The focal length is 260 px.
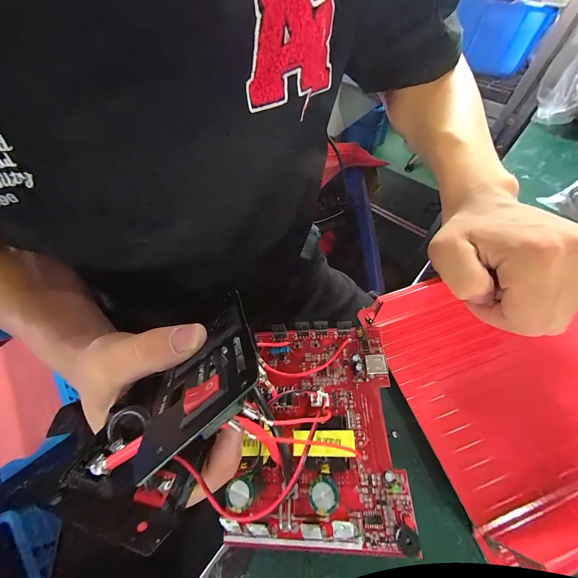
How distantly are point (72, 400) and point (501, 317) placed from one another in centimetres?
83.9

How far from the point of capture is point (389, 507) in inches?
5.71

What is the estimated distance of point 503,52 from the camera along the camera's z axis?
0.416 m

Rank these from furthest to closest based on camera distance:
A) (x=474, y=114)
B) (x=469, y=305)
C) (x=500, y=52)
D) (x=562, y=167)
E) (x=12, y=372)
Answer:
(x=12, y=372) → (x=500, y=52) → (x=562, y=167) → (x=474, y=114) → (x=469, y=305)

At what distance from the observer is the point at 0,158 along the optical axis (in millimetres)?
141

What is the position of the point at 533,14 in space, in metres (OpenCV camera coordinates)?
(0.347, -0.389, 0.365)

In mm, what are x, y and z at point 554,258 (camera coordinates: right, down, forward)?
(142, -16, 138)

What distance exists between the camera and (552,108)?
35.3cm

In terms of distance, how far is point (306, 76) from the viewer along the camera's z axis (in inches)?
6.98

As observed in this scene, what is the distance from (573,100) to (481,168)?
287 millimetres

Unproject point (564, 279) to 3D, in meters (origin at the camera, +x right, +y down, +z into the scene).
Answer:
(0.149, -0.005, 0.139)

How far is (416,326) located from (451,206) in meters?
0.106

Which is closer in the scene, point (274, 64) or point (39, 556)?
point (274, 64)

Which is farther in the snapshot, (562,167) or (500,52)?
(500,52)

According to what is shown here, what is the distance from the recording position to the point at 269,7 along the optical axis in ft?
0.474

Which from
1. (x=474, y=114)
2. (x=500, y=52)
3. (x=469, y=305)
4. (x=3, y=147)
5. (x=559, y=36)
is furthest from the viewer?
(x=500, y=52)

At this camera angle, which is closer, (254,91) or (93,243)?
(254,91)

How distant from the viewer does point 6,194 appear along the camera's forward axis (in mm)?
156

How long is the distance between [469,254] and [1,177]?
28.2 centimetres

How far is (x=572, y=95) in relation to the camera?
334 mm

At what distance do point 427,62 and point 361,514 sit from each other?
0.354 m

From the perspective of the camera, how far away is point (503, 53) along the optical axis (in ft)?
1.368

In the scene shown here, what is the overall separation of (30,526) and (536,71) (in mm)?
1170
